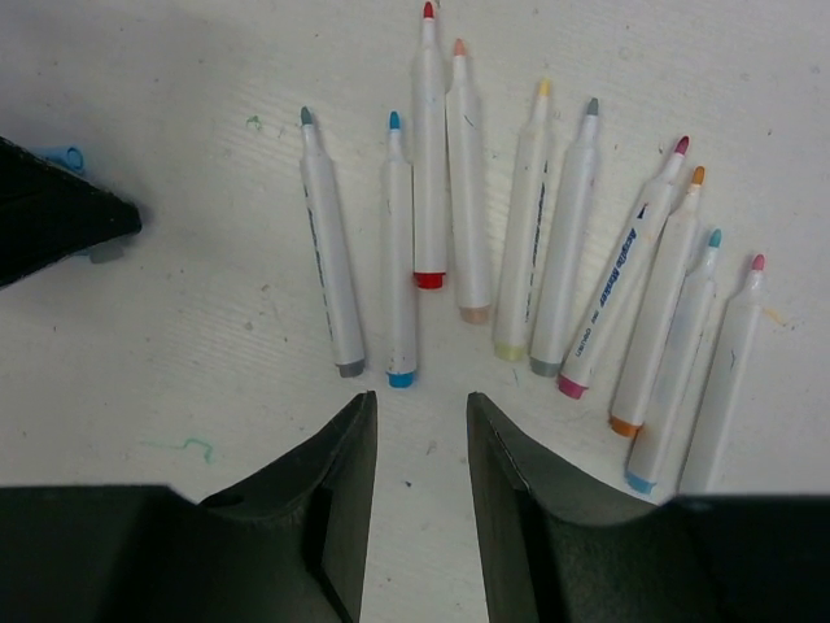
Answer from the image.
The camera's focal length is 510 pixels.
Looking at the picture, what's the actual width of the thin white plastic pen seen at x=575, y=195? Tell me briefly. The thin white plastic pen seen at x=575, y=195: about 13mm.
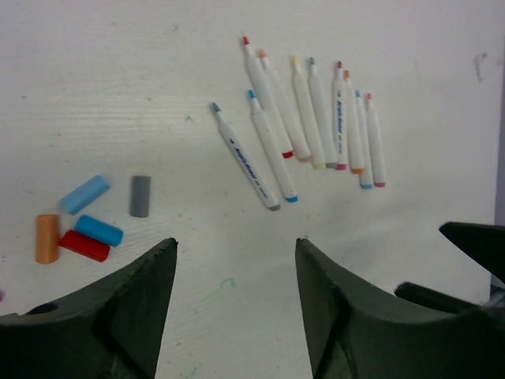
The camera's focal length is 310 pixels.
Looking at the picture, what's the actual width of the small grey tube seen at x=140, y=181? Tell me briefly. The small grey tube seen at x=140, y=181: about 13mm.
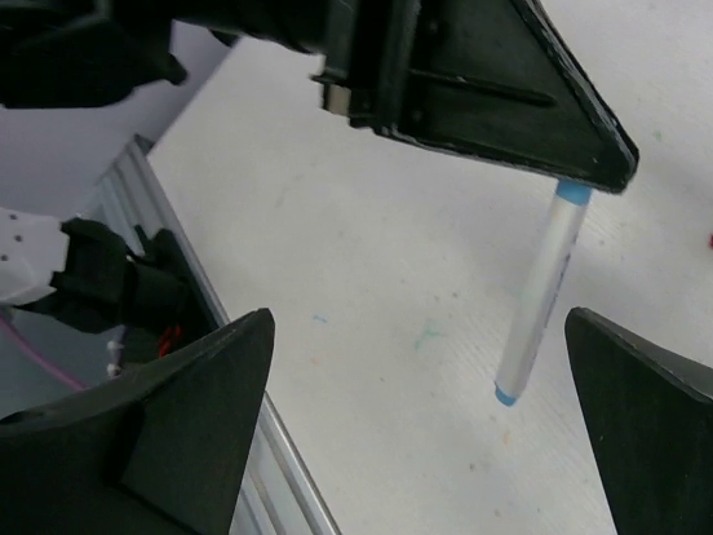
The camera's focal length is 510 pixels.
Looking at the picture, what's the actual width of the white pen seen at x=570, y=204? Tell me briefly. The white pen seen at x=570, y=204: about 12mm.
